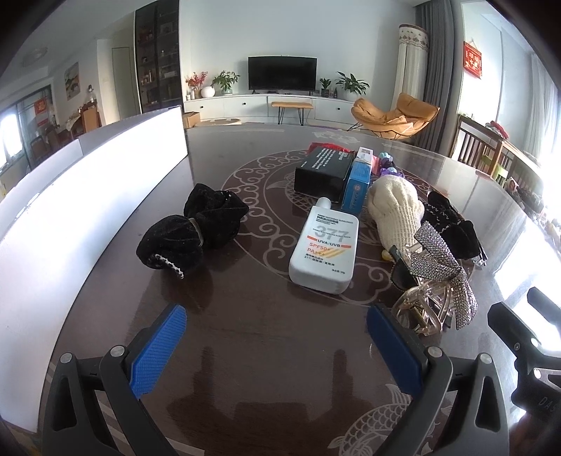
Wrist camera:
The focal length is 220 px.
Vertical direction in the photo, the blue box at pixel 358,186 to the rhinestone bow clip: down.
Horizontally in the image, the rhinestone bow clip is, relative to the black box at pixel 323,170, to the right.
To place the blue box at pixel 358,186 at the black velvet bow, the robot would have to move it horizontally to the left in the image.
